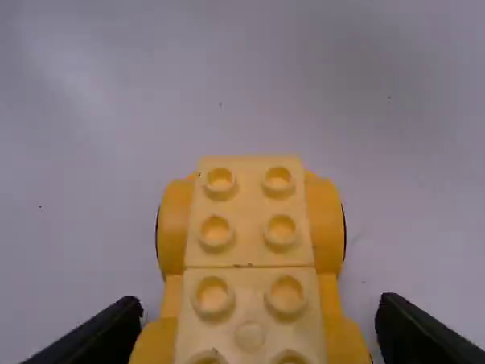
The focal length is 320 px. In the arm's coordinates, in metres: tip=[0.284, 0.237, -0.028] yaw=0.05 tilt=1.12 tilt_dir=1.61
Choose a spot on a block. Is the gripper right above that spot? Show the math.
Block: at (251, 328)
Where the gripper would land: (260, 312)
Error right in the picture ≈ -0.003 m
Error up in the picture ≈ -0.013 m
Picture right, in the arm's axes = (cos(yaw), sin(yaw)) = (cos(0.05), sin(0.05)) = (0.999, 0.050)
Picture up, in the arm's axes = (-sin(yaw), cos(yaw)) = (-0.050, 0.999)
Move = error right × picture right + error up × picture up = -0.003 × (0.999, 0.050) + (-0.013) × (-0.050, 0.999) = (-0.002, -0.013) m
Goal = tip + move = (0.284, 0.237) + (-0.002, -0.013) = (0.282, 0.224) m
Length of the move = √((-0.002)² + (-0.013)²) = 0.013 m
Lined up (within 0.02 m)? 0.013 < 0.02, so yes
